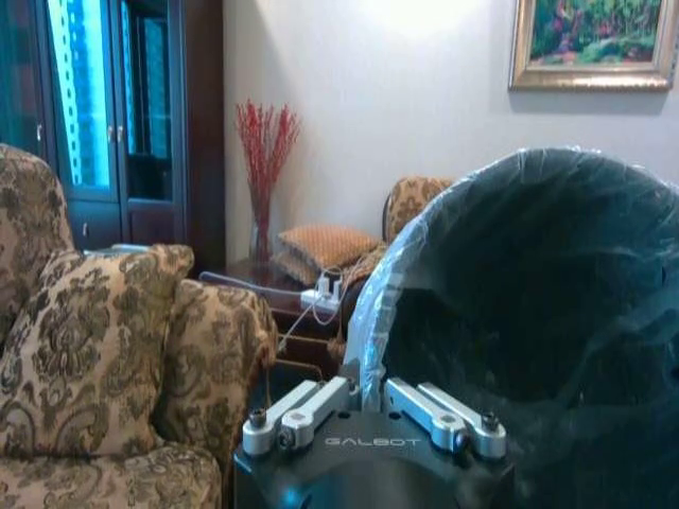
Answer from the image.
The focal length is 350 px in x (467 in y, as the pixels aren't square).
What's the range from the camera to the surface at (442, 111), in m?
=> roughly 2.050 meters
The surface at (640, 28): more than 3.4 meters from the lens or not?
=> no
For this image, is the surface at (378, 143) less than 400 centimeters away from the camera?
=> yes
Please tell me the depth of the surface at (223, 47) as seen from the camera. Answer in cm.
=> roughly 226.3 centimeters
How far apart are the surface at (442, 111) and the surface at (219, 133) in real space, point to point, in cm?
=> roughly 143.2 centimeters
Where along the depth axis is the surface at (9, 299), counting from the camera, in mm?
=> roughly 897 millimeters
